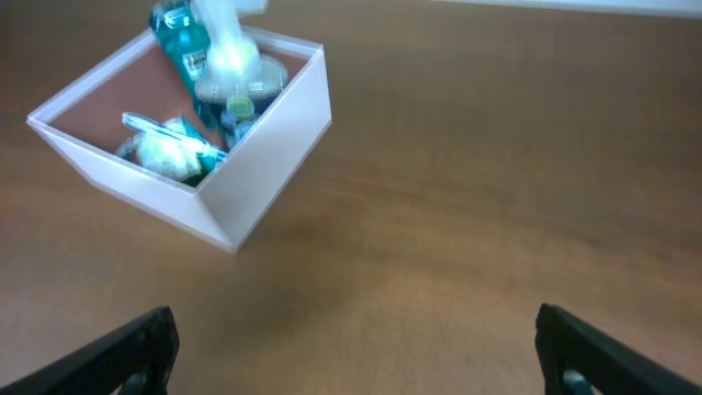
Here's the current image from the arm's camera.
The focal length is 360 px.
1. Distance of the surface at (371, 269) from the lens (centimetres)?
~30.0 cm.
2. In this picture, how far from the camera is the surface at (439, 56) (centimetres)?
~47.0 cm.
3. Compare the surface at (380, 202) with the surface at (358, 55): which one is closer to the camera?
The surface at (380, 202).
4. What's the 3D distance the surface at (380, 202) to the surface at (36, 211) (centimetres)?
~34.7 cm.
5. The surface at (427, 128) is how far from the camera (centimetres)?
~39.2 cm.
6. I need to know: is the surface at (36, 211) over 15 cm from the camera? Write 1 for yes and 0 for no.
1
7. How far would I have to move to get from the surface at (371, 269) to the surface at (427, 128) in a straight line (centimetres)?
~17.7 cm.
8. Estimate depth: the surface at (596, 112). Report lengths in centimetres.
~39.3 cm.
